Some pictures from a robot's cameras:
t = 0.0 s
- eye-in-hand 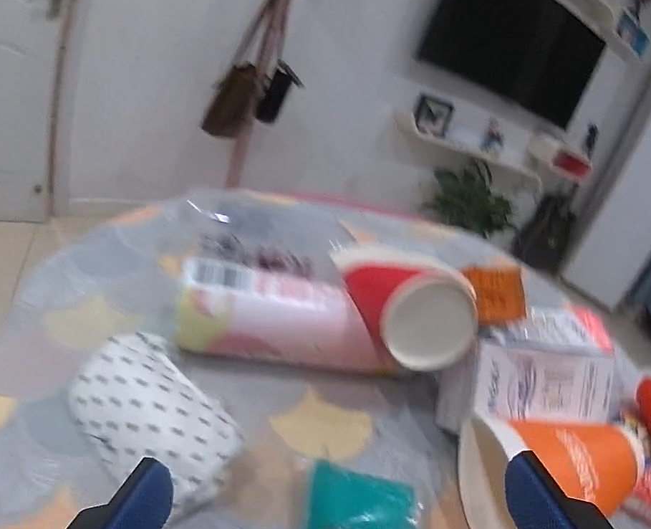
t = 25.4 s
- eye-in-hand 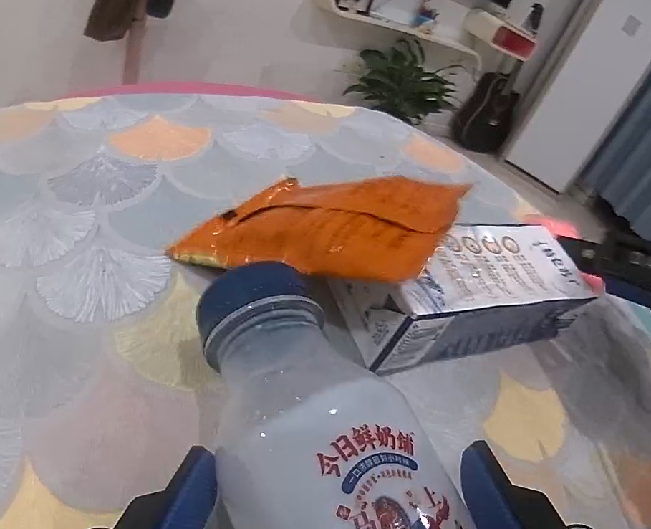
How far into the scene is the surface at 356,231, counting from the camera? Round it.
16 centimeters
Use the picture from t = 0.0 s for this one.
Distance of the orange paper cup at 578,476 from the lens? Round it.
18 centimeters
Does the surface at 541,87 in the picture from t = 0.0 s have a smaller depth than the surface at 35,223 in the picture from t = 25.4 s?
no
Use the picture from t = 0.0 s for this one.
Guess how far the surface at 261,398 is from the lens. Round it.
23 centimeters
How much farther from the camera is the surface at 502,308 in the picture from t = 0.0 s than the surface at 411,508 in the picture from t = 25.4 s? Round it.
20 centimeters
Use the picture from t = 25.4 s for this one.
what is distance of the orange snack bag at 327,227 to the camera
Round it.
16 centimeters
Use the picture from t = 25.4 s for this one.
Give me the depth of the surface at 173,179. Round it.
22 centimeters
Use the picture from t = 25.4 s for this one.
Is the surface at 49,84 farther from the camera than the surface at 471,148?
no
